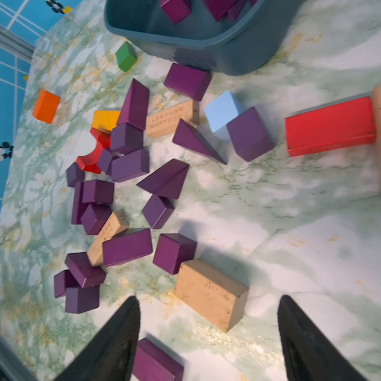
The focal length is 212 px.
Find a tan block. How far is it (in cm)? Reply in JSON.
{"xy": [211, 294], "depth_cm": 17.5}
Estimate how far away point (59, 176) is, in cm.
39.7
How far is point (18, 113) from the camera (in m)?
0.621
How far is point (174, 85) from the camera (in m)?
0.259
